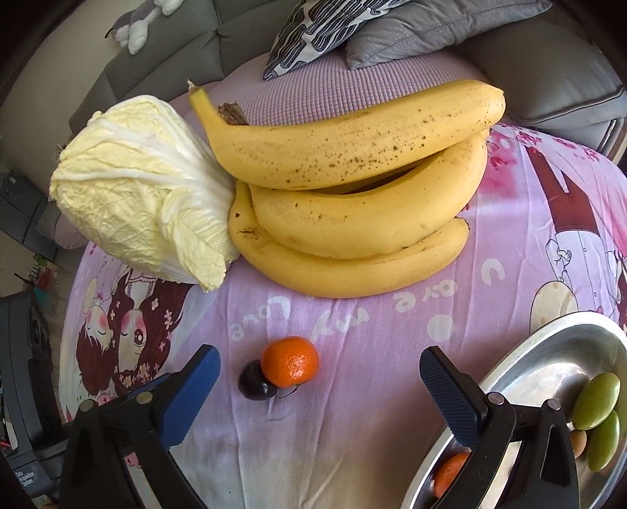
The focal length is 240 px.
- sensor-to-soft lilac cartoon-print cloth at pixel column 372, row 410 distance: 13.6 centimetres
- camera range to the point at column 340, row 112: 26.1 centimetres
- camera-to-small round tangerine at pixel column 290, row 361 distance: 13.7 centimetres
- the point at column 476, row 349 range from camera: 12.7 centimetres
- nearer of the point at column 355, row 190 and the point at column 260, row 139: the point at column 260, row 139
- the point at column 165, row 287 z distance from camera: 22.7 centimetres
- the point at column 159, row 187 distance to camera: 9.6 centimetres
